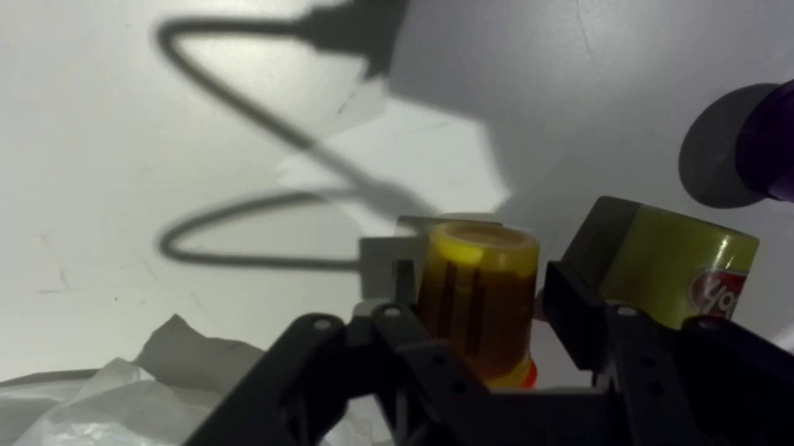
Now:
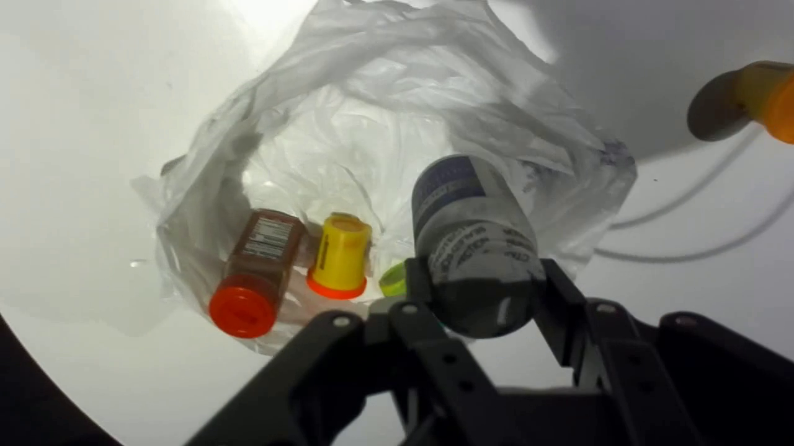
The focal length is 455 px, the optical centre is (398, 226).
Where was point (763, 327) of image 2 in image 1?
out of view
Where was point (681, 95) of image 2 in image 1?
out of view
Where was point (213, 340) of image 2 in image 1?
out of view
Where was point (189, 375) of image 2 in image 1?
out of view
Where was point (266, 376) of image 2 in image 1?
on the gripper
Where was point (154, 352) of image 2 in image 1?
out of view
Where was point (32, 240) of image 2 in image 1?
out of view
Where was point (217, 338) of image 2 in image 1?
out of view
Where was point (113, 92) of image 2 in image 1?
out of view
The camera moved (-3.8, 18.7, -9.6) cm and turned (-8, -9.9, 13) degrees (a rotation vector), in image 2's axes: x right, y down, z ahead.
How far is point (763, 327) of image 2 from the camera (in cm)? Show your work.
In image 1: out of view, so can't triangulate
Depth by eye ≈ 45.2 cm
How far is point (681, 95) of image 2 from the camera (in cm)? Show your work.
In image 1: out of view, so can't triangulate
Depth by eye ≈ 33.9 cm
